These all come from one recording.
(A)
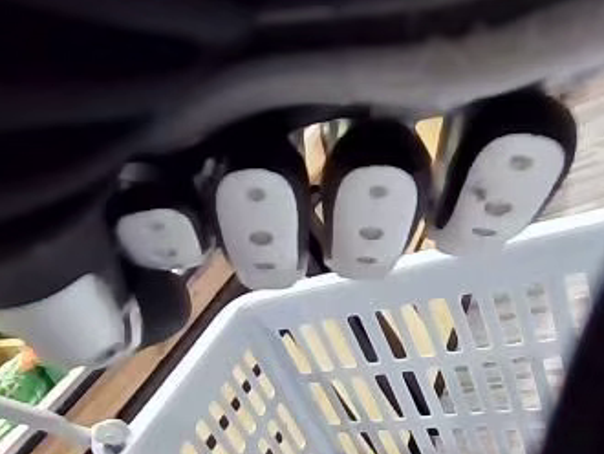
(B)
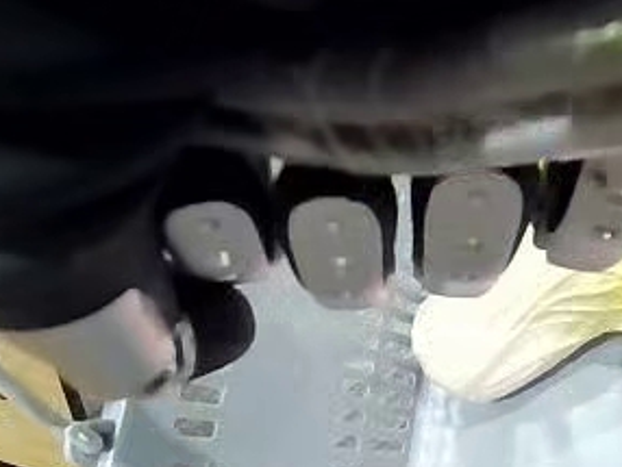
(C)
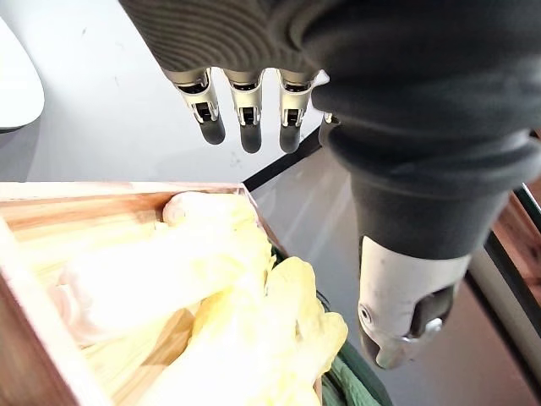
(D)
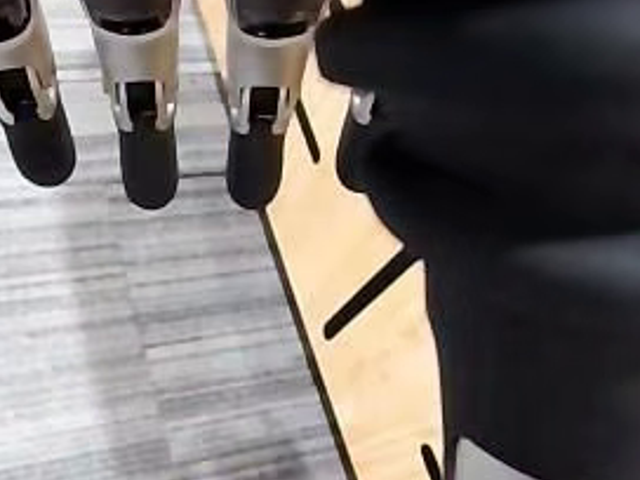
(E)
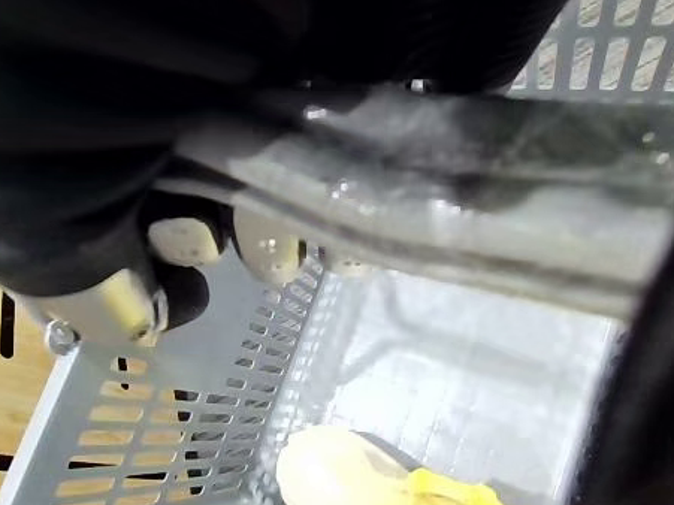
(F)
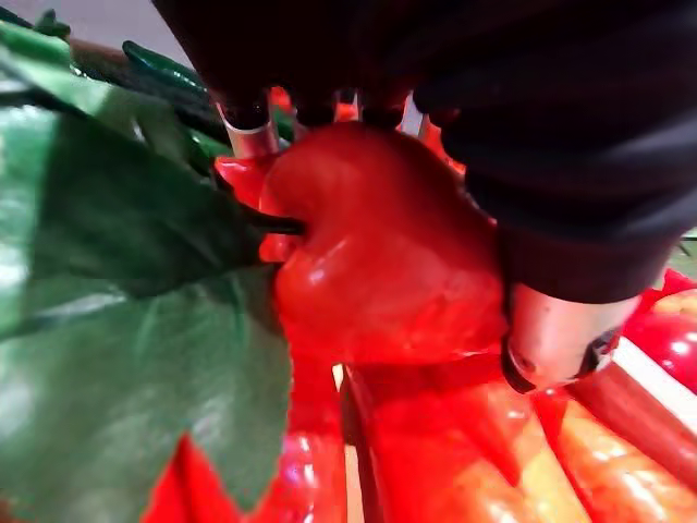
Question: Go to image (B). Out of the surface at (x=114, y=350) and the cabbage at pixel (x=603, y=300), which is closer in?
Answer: The surface at (x=114, y=350).

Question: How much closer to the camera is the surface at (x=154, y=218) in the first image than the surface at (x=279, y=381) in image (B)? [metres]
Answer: 0.203m.

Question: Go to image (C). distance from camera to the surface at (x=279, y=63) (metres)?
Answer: 0.081m.

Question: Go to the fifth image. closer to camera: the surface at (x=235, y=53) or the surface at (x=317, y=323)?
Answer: The surface at (x=235, y=53).

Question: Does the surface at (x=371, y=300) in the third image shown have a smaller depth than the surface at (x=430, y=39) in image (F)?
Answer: No.

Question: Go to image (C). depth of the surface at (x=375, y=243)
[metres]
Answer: 0.075m.

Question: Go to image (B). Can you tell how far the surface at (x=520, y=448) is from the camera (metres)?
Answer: 0.321m.

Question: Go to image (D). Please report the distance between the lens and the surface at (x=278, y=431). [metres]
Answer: 0.663m.

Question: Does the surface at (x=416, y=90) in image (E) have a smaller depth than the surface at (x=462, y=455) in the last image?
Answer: Yes.

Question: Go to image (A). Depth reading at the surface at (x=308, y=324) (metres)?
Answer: 0.323m.

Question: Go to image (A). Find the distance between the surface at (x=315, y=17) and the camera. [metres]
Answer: 0.065m.

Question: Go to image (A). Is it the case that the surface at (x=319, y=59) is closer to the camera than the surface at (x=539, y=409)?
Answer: Yes.

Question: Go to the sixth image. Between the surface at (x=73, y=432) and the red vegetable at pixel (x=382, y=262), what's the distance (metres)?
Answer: 0.059m.

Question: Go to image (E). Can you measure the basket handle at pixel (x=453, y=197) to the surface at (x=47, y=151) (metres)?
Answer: 0.053m.

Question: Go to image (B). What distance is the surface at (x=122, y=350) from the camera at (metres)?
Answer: 0.091m.

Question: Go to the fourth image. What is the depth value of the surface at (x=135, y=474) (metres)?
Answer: 0.583m.

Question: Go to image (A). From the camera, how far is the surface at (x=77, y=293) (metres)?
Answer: 0.083m.

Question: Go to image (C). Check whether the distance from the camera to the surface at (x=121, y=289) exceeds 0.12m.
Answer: No.

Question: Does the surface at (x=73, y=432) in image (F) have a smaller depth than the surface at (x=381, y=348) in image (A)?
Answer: Yes.

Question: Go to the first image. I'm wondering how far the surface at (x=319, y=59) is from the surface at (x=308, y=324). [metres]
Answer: 0.264m.

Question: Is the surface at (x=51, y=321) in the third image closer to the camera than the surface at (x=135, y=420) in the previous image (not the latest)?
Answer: Yes.

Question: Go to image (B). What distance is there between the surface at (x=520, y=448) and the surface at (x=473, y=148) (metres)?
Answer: 0.292m.

